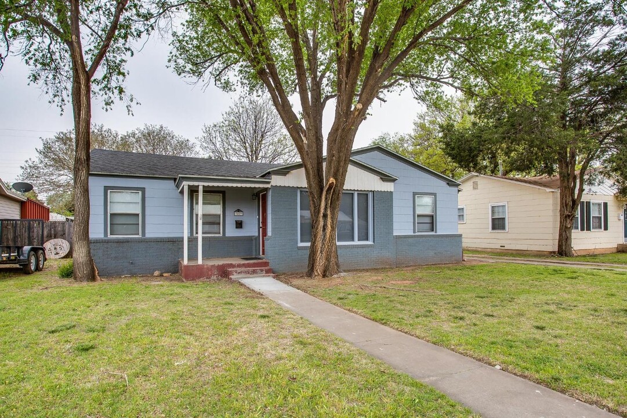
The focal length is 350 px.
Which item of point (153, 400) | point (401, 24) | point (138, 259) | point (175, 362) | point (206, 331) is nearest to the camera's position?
point (153, 400)

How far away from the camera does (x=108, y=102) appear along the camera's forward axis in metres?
10.2

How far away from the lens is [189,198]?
33.4 ft

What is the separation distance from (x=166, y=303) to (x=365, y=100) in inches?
245

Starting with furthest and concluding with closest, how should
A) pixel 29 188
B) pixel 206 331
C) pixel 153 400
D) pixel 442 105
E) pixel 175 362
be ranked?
1. pixel 29 188
2. pixel 442 105
3. pixel 206 331
4. pixel 175 362
5. pixel 153 400

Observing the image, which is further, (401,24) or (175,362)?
(401,24)

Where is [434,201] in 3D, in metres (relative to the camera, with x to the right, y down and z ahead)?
(4.38, -0.28, 12.68)

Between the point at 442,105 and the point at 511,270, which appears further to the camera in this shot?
the point at 442,105

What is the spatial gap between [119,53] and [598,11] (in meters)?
15.7

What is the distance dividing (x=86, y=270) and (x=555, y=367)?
9194 mm

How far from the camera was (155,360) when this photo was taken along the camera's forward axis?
338 cm

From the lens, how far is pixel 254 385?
285 centimetres

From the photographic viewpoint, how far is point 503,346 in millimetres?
3736

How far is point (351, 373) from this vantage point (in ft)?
10.2

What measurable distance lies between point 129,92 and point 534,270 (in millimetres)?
12818

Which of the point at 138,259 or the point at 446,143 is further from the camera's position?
the point at 446,143

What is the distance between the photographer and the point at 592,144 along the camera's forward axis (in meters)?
11.9

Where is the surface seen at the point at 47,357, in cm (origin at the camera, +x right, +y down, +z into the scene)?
(-261, 146, 344)

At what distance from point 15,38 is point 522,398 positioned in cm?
1259

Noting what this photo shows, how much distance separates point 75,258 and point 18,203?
39.9ft

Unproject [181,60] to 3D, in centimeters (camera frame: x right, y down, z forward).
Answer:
(-391, -442, 1043)

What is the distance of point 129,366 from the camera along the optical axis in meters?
3.24

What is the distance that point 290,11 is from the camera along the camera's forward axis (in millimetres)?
7746
